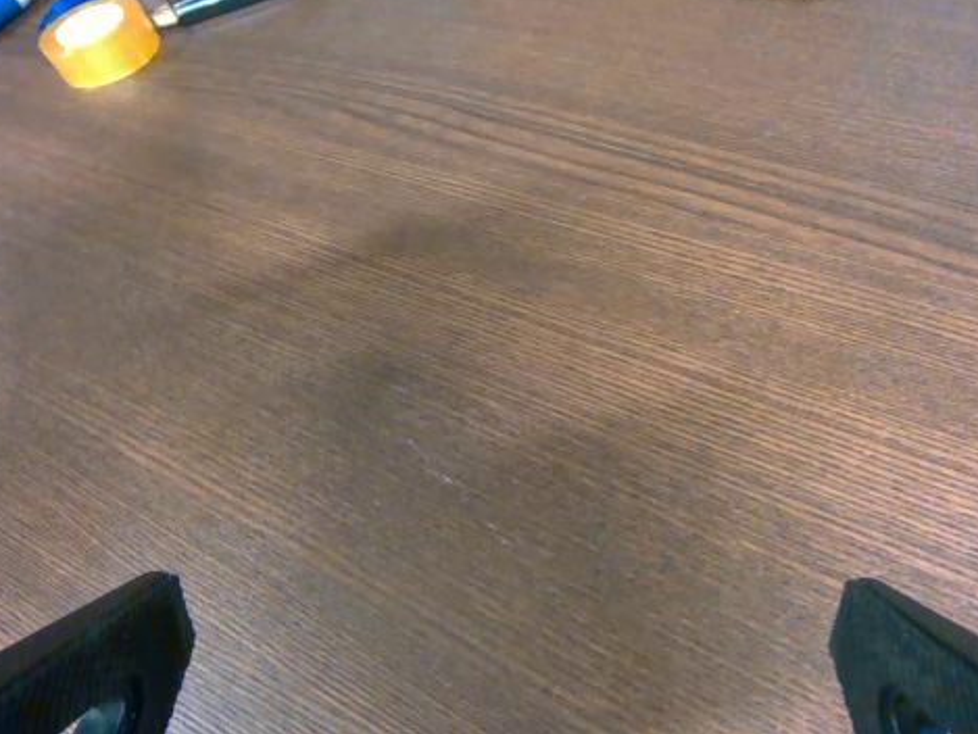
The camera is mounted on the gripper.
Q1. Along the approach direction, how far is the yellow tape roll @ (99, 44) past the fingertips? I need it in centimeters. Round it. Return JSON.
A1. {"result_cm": 31}

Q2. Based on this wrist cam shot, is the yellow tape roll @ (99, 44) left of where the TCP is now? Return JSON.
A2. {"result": true}

